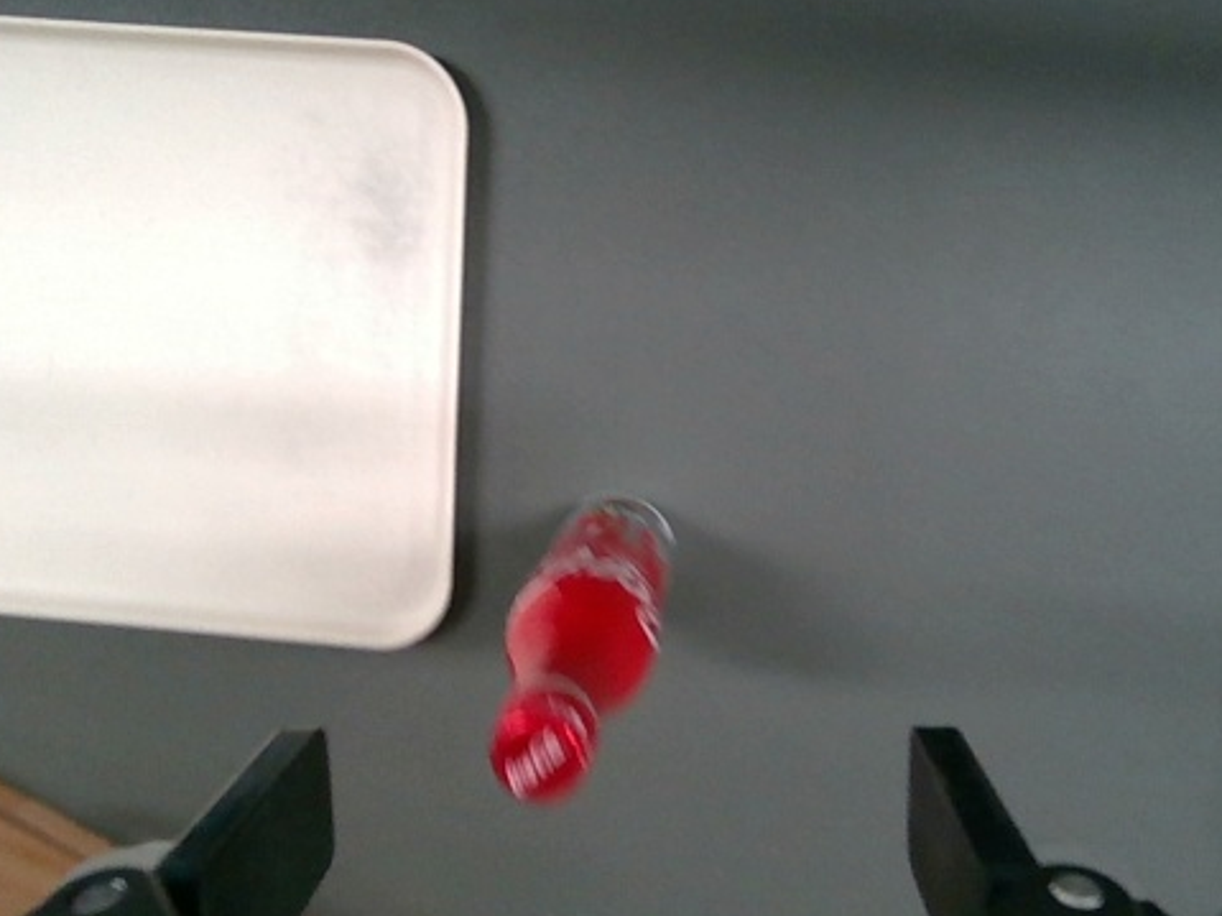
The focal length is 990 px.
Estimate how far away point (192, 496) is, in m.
0.454
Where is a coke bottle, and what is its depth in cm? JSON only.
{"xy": [575, 657], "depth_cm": 30.0}
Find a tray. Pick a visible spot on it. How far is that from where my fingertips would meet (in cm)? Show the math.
Where the fingertips would meet: at (608, 747), depth ≈ 15.5 cm
Tray: at (149, 317), depth ≈ 44.1 cm
Forward = object depth - fingertip depth = 44.1 - 15.5 = 28.6 cm
Right of the fingertips ≈ -22.5 cm
Down from the fingertips ≈ -9.5 cm
Straight-line distance = sqrt(forward^2 + right^2 + down^2) = sqrt(28.6^2 + (-22.5)^2 + (-9.5)^2) = 37.6 cm
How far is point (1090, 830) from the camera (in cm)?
46.4
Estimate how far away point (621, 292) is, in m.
0.431
